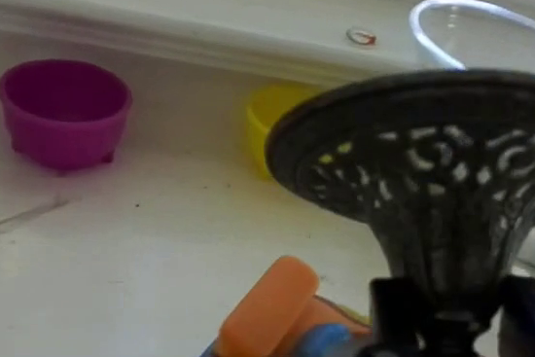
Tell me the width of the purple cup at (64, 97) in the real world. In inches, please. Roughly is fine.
2 inches
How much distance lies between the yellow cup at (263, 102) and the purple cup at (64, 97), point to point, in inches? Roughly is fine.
4 inches
